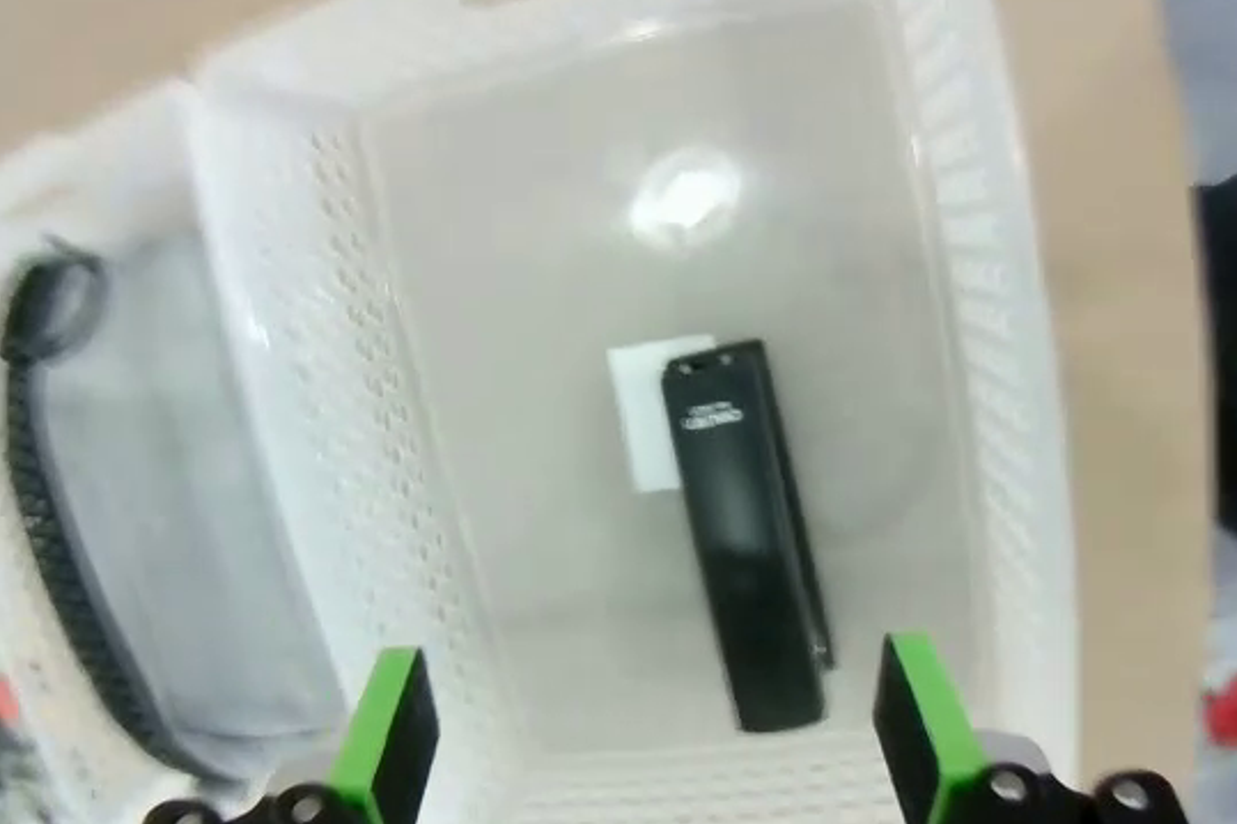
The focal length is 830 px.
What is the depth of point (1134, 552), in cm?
25.8
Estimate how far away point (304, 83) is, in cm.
23.0
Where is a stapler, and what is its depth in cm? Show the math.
Location: (747, 533)
Endpoints: (708, 353), (794, 729)
Span in the image = sqrt((794 - 708)**2 + (729 - 353)**2) = 386 px
True span ~ 11.5 cm
Depth = focal length * true span / span in the image = 830 * 11.5 / 386 = 24.7 cm
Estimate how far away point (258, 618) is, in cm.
30.2
